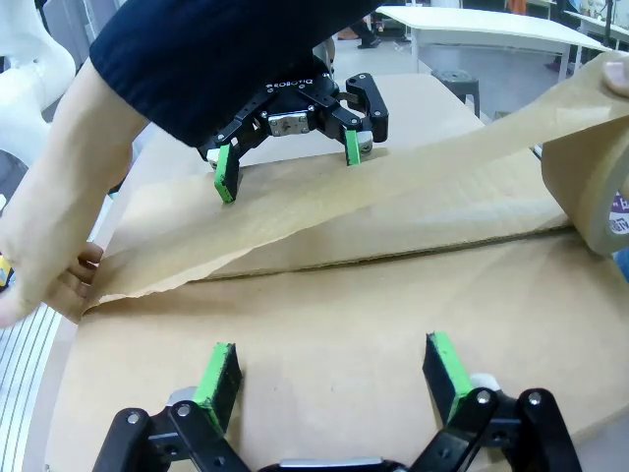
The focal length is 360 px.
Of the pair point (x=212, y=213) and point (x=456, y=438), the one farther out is point (x=212, y=213).
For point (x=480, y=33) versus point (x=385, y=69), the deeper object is point (x=385, y=69).
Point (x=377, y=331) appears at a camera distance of 6.6 inches.
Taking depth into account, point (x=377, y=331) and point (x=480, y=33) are 57.4 inches apart.
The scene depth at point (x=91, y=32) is 125.4 inches.
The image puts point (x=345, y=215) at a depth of 9.0 inches.
